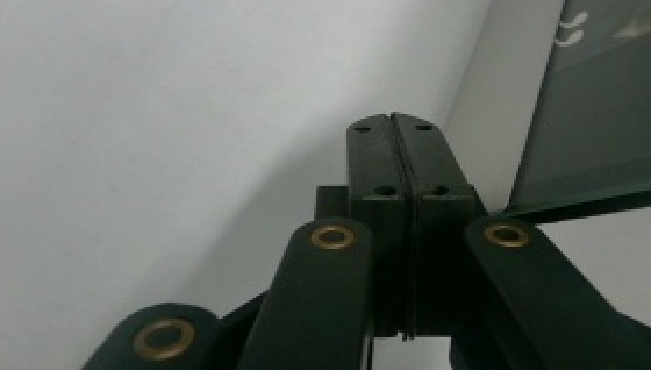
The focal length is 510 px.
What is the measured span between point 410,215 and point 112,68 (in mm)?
66

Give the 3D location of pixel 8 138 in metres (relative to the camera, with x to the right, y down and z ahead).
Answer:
(-0.057, -0.008, 0.093)

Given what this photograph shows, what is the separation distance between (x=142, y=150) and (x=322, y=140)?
0.036 meters

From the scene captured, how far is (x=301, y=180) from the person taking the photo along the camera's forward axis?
0.350 feet

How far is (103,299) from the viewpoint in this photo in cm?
8.9

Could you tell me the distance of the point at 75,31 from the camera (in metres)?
0.103

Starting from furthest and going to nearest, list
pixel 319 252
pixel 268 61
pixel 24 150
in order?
pixel 268 61
pixel 24 150
pixel 319 252

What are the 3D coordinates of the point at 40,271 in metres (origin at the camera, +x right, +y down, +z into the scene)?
(-0.048, 0.014, 0.088)

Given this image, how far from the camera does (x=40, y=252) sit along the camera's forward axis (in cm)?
8.9

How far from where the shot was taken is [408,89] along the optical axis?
122 mm

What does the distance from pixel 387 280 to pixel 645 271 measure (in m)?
0.079

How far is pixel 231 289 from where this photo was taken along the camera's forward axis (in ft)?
0.314

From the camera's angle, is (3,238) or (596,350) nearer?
(596,350)

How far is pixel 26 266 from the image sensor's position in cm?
8.7

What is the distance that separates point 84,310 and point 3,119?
38 mm

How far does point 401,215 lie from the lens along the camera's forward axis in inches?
3.22

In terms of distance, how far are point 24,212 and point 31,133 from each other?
0.015 m

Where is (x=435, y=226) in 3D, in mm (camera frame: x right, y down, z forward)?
(18, 7, 82)

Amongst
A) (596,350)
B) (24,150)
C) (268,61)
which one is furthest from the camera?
(268,61)

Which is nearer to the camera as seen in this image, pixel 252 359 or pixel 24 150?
pixel 252 359

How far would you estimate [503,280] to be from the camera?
6.4 cm

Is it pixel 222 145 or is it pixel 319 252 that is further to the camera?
pixel 222 145
